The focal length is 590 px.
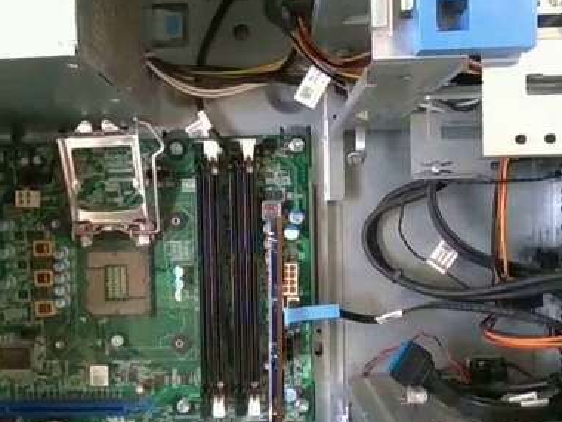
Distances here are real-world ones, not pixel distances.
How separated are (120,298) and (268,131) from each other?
13.7cm

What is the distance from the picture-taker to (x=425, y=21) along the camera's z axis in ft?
0.663

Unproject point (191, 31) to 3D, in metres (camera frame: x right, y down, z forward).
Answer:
(-0.056, -0.109, 0.365)

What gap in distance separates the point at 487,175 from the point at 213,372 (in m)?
0.189

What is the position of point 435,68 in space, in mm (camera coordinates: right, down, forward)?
(56, -51, 223)

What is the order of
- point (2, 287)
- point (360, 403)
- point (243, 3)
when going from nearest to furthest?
1. point (360, 403)
2. point (2, 287)
3. point (243, 3)

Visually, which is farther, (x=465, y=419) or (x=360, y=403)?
(x=360, y=403)

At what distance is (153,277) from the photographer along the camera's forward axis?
351 mm

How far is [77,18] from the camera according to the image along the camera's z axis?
0.213 metres

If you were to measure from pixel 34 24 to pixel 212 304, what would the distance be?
18.9 centimetres

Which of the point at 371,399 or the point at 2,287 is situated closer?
the point at 371,399

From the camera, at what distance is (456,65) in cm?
22.2

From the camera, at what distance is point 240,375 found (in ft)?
1.130

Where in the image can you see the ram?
[275,327]

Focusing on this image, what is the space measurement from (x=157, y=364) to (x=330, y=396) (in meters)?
0.110

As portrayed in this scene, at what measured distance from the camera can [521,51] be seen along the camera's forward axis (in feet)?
0.679

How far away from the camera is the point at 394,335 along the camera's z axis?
1.203 feet

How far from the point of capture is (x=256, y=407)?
0.335m
